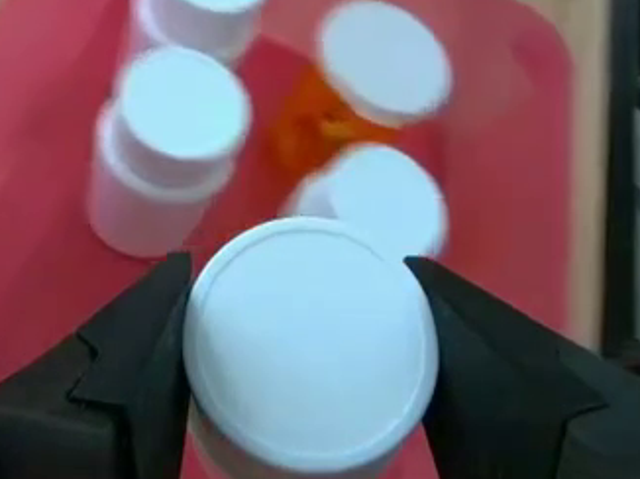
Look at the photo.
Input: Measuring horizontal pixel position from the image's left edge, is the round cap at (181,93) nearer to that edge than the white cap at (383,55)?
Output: yes
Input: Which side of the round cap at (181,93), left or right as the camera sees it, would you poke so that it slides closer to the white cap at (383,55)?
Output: left
